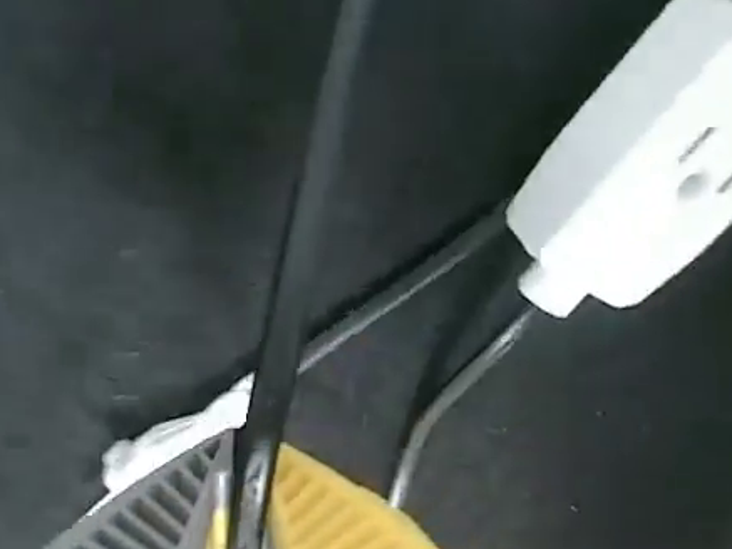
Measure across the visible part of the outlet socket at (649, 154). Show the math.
True size: about 3.3 cm
Endpoints: (593, 96), (725, 232)
Size in pixels = sqrt((725 - 593)^2 + (232 - 96)^2) = 190 px
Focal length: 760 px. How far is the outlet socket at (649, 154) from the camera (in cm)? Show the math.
Distance = focal length * true size / size in pixels = 760 * 3.3 / 190 = 13.2 cm
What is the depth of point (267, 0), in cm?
12.4
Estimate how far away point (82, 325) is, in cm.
15.2
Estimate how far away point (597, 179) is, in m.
0.13
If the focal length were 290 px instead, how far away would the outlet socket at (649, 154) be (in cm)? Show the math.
Distance = focal length * true size / size in pixels = 290 * 3.3 / 190 = 5.0 cm
